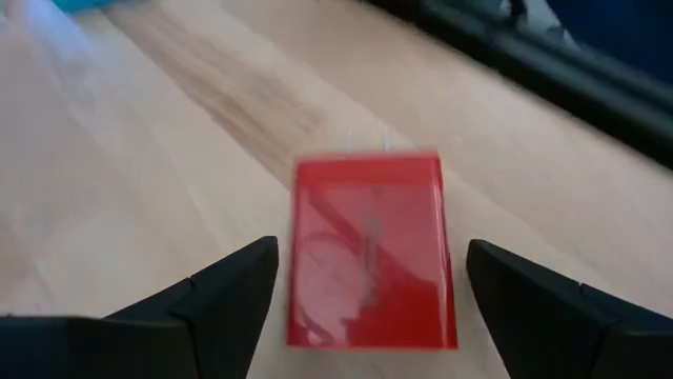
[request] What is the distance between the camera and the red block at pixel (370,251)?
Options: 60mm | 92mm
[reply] 92mm
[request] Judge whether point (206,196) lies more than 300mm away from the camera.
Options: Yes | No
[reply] No
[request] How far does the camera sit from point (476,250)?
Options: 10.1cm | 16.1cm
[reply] 10.1cm
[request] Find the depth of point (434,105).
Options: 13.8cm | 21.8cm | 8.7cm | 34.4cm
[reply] 13.8cm
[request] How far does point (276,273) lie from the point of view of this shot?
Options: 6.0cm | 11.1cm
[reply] 11.1cm
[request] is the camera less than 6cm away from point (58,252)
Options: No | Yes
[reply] No
